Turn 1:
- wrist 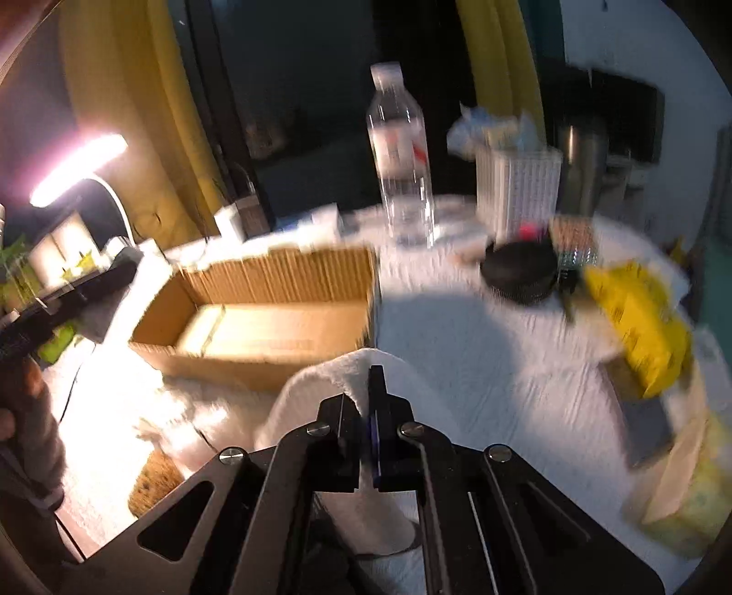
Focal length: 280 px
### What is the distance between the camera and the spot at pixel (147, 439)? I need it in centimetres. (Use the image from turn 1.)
about 18.4 cm

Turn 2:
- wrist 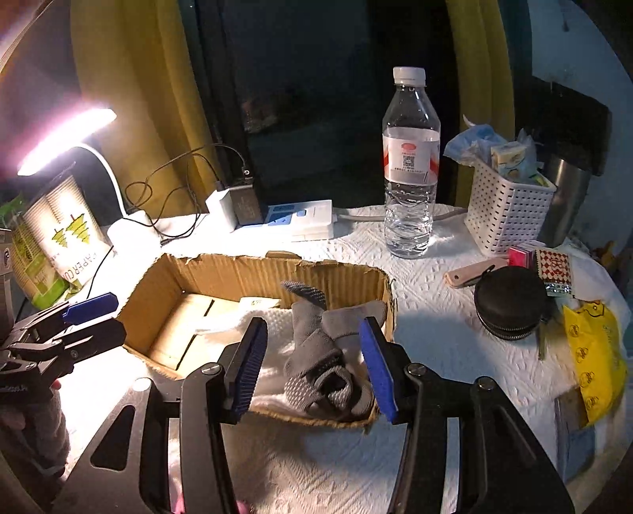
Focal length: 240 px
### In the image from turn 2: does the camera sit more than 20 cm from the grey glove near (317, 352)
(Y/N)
N

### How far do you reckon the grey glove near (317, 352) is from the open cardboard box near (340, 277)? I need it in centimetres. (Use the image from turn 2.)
about 7.1 cm

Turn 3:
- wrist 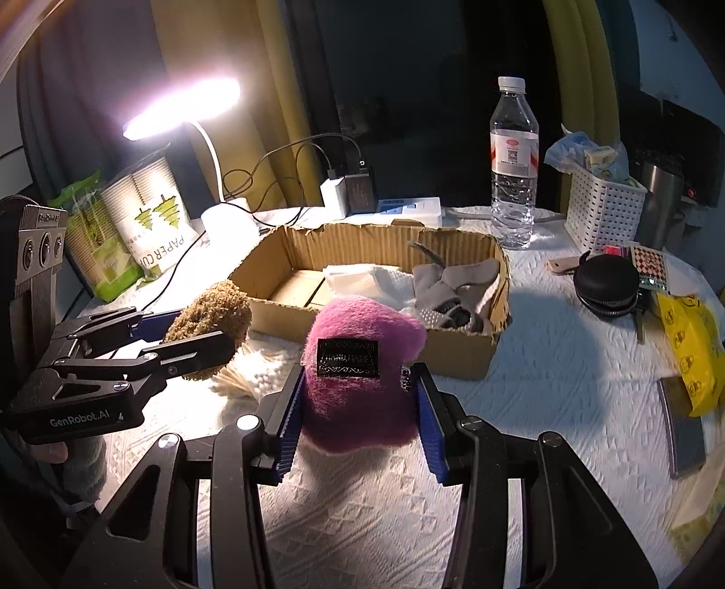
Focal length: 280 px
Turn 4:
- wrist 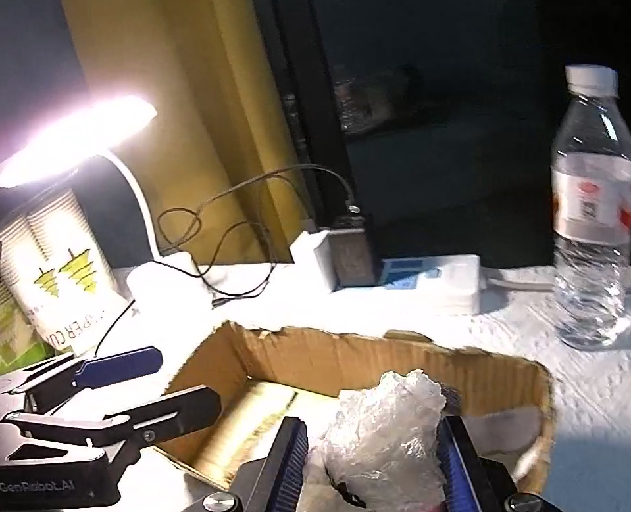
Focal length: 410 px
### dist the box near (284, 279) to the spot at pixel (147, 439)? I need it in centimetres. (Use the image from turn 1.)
about 22.3 cm

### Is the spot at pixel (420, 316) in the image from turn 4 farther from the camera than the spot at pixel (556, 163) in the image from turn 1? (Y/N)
Y

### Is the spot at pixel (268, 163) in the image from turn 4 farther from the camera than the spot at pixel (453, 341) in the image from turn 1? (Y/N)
Y

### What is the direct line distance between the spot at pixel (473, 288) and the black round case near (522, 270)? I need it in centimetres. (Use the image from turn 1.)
about 6.2 cm

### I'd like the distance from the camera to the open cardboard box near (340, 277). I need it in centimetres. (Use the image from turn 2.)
about 21.3 cm

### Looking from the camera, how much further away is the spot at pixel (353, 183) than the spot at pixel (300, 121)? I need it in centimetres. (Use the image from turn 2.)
about 17.1 cm

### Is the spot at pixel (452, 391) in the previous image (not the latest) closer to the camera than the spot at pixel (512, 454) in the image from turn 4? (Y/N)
N

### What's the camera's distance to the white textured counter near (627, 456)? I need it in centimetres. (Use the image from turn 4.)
about 18.3 cm

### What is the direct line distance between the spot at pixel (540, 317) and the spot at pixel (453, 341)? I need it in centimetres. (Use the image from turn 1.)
about 9.4 cm

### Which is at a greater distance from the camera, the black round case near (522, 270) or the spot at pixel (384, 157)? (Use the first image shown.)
the spot at pixel (384, 157)

